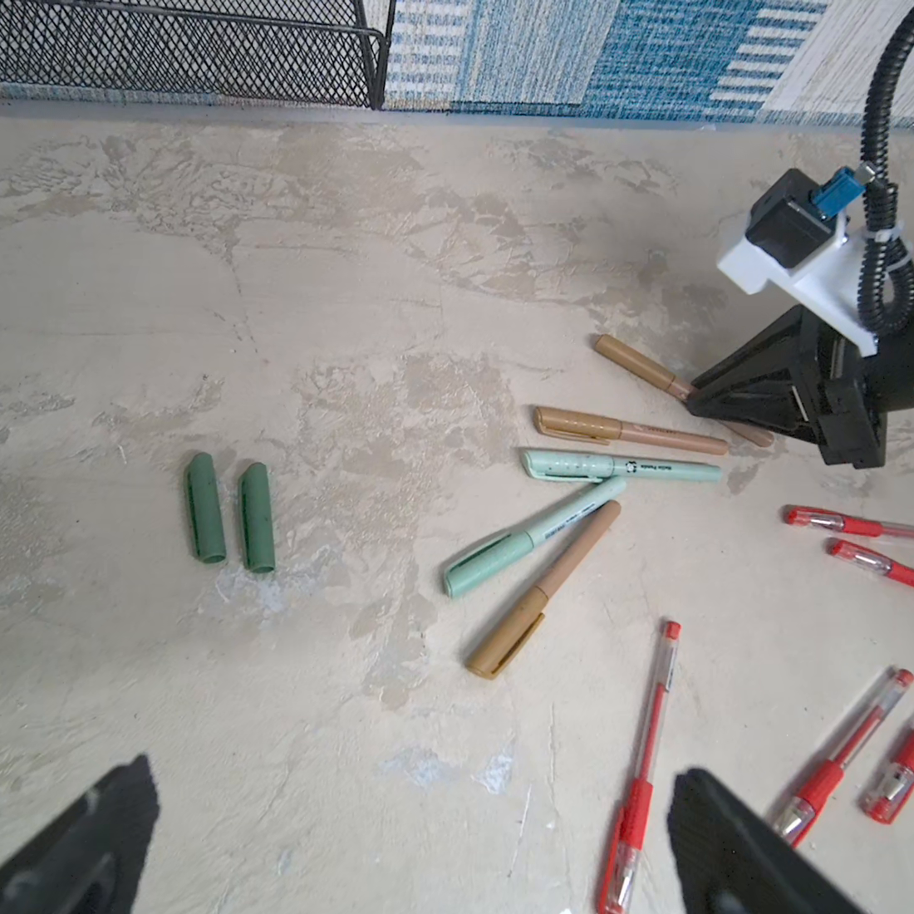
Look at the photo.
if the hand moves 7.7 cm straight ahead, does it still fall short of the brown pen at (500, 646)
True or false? True.
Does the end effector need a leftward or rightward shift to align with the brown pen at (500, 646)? Right.
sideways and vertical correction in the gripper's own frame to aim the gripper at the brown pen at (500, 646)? Right: 5.1 cm, then down: 11.8 cm.
